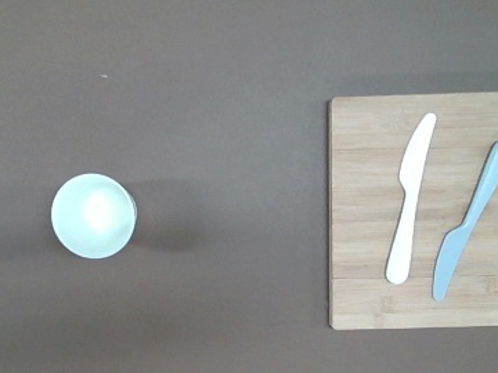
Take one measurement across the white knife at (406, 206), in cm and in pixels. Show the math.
True size ≈ 16.9 cm
Endpoints: (393, 283), (422, 117)
Size in pixels = sqrt((422 - 393)^2 + (283 - 117)^2) = 169 px
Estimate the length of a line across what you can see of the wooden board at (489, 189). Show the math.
True size ≈ 23.7 cm
Endpoints: (487, 92), (493, 324)
Size in pixels = sqrt((493 - 487)^2 + (324 - 92)^2) = 232 px
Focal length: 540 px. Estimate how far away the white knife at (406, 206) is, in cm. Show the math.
Distance = focal length * true size / size in pixels = 540 * 16.9 / 169 = 54.0 cm
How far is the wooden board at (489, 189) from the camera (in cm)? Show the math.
Distance = focal length * true size / size in pixels = 540 * 23.7 / 232 = 55.2 cm
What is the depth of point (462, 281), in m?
0.55
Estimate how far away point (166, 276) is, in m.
0.57
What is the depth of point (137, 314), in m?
0.57
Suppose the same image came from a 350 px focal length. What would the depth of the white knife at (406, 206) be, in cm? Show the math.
Distance = focal length * true size / size in pixels = 350 * 16.9 / 169 = 35.0 cm
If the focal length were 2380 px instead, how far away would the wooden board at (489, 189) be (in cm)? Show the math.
Distance = focal length * true size / size in pixels = 2380 * 23.7 / 232 = 243.1 cm
